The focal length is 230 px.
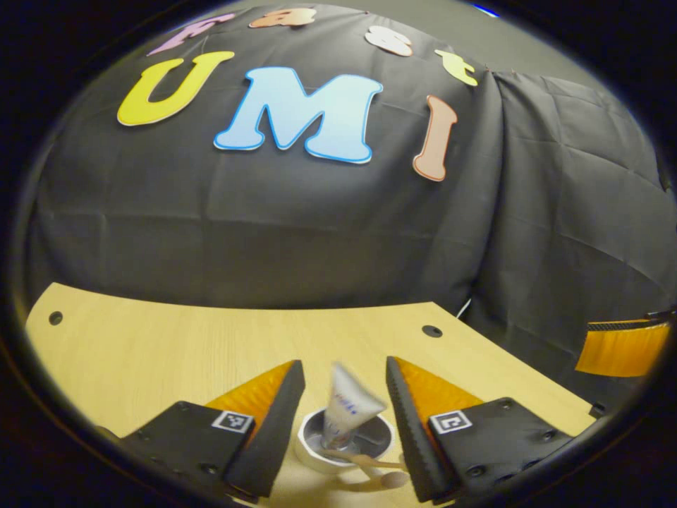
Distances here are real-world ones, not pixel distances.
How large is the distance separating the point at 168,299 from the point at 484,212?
3.792 ft

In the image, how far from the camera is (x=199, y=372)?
262 millimetres

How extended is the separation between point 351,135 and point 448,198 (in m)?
0.41

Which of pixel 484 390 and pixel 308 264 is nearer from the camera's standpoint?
pixel 484 390

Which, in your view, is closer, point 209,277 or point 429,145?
point 209,277

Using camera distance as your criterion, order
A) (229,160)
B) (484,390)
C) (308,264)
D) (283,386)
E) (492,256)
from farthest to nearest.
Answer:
1. (492,256)
2. (308,264)
3. (229,160)
4. (484,390)
5. (283,386)

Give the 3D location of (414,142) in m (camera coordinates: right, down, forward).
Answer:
(0.233, -0.401, 0.600)

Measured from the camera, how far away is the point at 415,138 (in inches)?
23.49

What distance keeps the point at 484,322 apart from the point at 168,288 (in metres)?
1.11

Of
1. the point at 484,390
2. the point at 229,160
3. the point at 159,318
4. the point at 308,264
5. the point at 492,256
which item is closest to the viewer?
the point at 484,390

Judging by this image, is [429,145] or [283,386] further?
[429,145]

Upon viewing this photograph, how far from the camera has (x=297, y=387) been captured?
0.11 meters

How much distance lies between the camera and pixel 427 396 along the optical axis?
8.1 cm

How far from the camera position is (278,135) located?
1.596 feet

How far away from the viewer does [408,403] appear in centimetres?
7.8

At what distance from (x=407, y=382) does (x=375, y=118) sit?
0.69m

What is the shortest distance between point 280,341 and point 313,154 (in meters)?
0.50

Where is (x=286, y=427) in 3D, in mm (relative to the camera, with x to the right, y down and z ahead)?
(-26, 92, 74)

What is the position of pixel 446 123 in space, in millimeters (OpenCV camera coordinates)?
(377, -535, 610)

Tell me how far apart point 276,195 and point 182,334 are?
41.3 centimetres

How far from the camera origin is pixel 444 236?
0.74 m

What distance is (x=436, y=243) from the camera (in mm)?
735

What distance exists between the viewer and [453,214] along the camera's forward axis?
0.73 m
